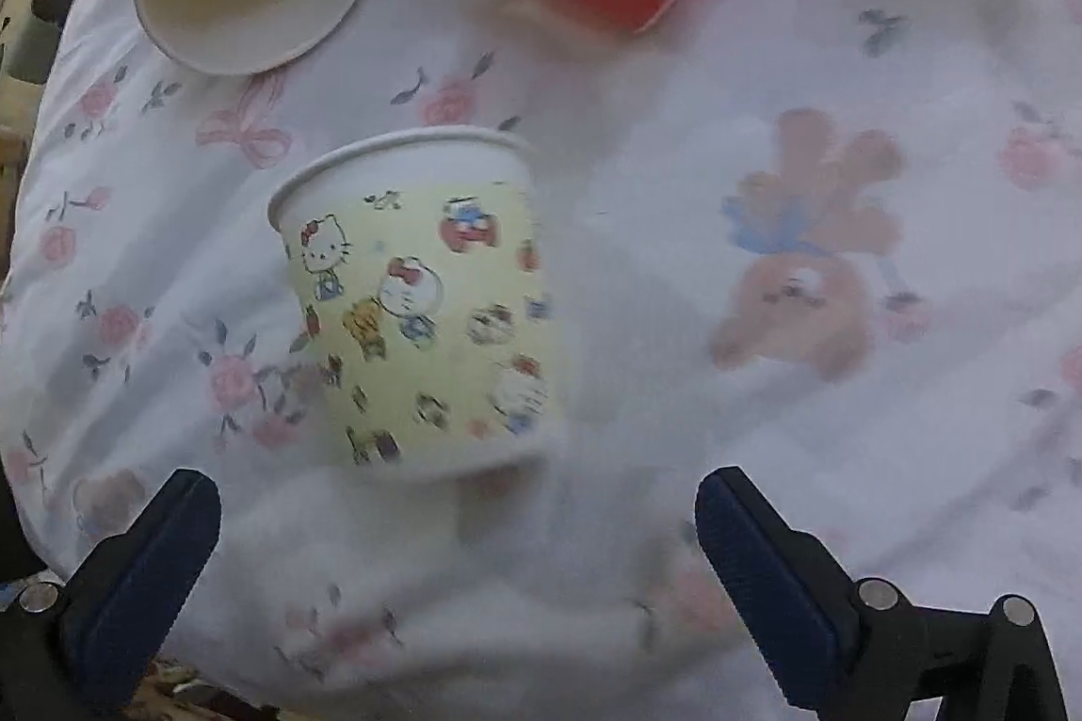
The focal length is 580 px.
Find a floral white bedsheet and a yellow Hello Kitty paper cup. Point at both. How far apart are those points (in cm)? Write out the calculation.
Floral white bedsheet: pixel (891, 229), depth ≈ 12.4 cm
Yellow Hello Kitty paper cup: pixel (410, 237), depth ≈ 11.8 cm
Difference across the image ≈ 12.7 cm
Depth difference = 12.4 - 11.8 = 0.6 cm
Total distance = sqrt(difference across the image^2 + depth difference^2) = sqrt(12.7^2 + 0.6^2) = 12.7 cm
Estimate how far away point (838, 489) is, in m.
0.117
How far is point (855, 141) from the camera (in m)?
0.131
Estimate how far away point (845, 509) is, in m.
0.114
